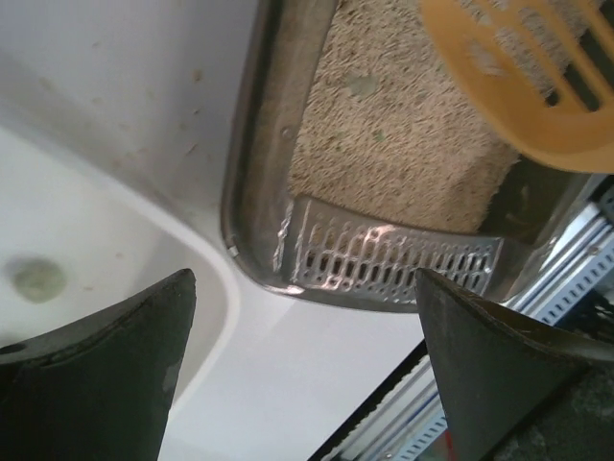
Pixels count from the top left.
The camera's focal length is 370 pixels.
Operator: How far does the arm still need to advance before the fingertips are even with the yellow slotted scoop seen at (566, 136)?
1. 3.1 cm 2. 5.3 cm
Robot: 2
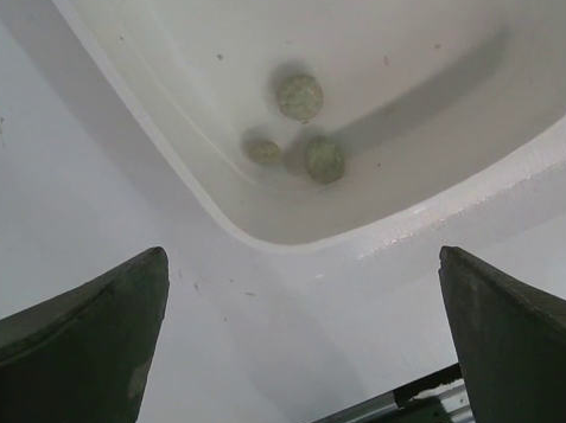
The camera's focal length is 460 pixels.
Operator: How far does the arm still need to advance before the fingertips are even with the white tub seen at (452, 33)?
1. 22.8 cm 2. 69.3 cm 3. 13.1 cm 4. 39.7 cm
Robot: 1
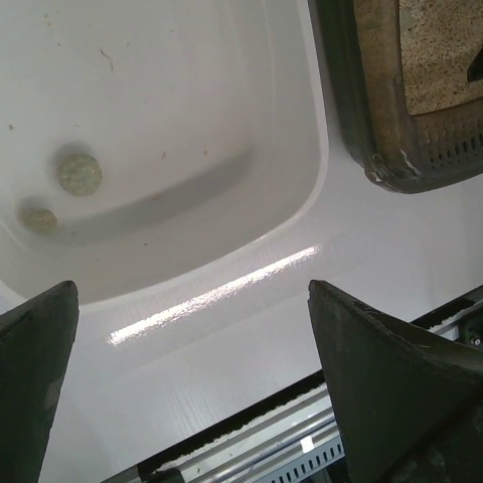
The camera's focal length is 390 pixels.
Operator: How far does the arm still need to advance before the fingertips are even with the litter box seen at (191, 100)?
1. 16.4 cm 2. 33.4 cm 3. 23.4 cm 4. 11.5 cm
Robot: 3
